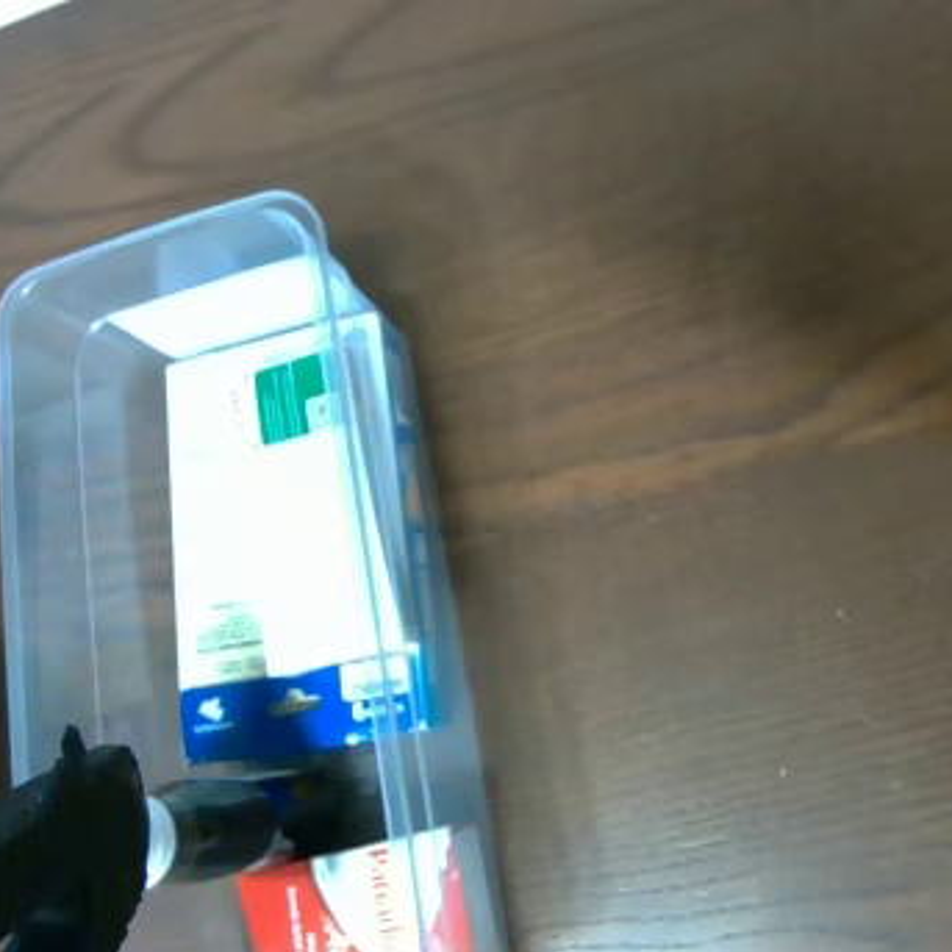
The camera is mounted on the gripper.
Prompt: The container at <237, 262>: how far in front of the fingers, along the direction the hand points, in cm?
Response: The axial distance from the jaws to the container at <237, 262> is 27.2 centimetres.

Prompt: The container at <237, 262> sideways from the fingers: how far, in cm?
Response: The left/right displacement of the container at <237, 262> relative to the tool tip is 13.4 centimetres left.

